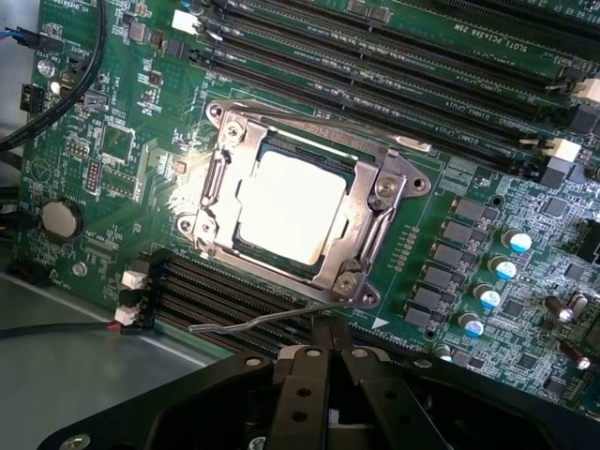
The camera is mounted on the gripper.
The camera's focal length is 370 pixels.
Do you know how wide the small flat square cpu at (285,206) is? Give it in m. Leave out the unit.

0.043

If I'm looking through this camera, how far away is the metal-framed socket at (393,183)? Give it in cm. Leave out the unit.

15.1

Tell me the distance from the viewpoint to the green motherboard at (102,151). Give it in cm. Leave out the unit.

17.9

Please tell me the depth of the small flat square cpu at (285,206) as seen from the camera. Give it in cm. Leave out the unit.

16.0

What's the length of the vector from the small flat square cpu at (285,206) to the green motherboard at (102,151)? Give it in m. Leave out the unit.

0.097

